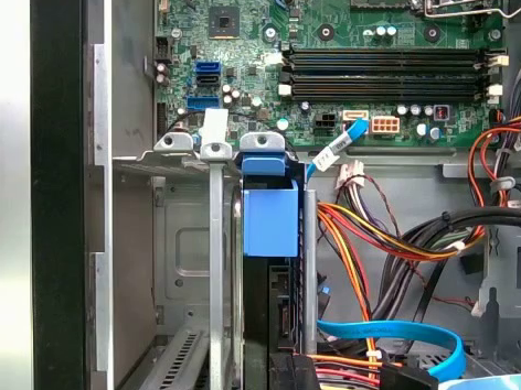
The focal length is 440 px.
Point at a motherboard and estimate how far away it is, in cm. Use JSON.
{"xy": [300, 33], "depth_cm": 30.9}
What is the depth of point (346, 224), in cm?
25.6
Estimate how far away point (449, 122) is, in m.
0.31
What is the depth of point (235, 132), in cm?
31.0
